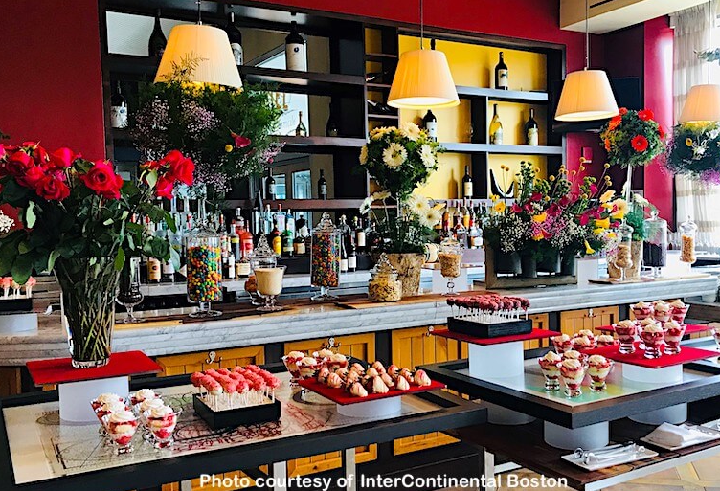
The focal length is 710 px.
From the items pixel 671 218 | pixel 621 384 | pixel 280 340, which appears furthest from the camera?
pixel 671 218

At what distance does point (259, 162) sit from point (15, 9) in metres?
2.10

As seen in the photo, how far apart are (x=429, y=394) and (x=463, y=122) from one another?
5385mm

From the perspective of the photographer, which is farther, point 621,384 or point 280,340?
point 280,340

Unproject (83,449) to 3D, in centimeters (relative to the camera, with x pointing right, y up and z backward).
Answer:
(-66, -49, -169)

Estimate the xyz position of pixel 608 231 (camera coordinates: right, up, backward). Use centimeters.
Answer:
(142, 8, -405)

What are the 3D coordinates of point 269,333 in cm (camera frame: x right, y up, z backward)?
(-41, -39, -317)

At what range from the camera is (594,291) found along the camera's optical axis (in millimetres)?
4129

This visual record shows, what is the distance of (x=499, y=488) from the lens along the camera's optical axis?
3.79m

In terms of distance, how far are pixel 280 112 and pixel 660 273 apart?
2678 millimetres

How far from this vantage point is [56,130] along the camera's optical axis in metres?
5.03

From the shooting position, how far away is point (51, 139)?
16.5 ft

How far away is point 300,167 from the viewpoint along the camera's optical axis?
7.07 metres

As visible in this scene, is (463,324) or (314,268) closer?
(463,324)

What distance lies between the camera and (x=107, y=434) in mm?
1728

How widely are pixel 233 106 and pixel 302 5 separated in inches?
79.7

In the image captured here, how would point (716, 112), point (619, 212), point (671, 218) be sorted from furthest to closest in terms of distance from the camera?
point (671, 218), point (716, 112), point (619, 212)

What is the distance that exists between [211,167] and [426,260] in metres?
1.42

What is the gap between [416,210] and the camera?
382 centimetres

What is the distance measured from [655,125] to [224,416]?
3641 millimetres

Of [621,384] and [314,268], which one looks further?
[314,268]

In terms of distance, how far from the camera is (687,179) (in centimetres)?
607

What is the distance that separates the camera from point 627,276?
4421mm
